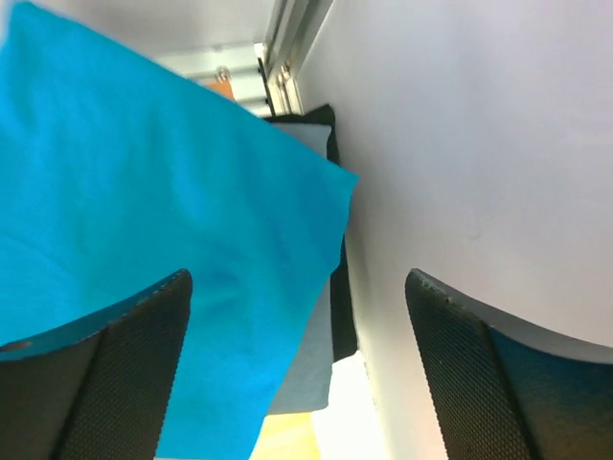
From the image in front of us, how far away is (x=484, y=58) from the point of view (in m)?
0.147

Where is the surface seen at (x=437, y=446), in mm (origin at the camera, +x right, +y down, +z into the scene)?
(99, 160, 269)

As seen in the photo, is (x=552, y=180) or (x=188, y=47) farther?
(x=188, y=47)

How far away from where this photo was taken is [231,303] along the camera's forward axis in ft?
0.640

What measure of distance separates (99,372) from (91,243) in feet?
0.385

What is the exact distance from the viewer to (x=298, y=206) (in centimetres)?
20.9

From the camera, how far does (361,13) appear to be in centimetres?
22.7

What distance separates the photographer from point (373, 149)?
0.849 feet

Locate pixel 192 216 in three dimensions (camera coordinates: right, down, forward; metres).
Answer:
(-0.057, -0.006, 0.193)

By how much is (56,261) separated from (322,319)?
5.96 inches

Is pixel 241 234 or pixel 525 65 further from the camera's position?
pixel 241 234

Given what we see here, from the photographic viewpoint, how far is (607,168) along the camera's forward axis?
0.369ft

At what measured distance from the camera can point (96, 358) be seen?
0.262 feet

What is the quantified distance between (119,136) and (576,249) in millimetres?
207

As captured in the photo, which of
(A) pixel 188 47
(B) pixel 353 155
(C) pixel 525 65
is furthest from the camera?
(A) pixel 188 47

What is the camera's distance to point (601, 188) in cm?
11.5

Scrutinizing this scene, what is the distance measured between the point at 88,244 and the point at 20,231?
0.103 ft

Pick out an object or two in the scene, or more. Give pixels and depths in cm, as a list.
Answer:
- grey t-shirt (306, 374): 23.7 cm
- teal t-shirt (144, 191): 18.9 cm
- dark t-shirt (342, 306): 32.7 cm
- pale wall (479, 144): 16.1 cm
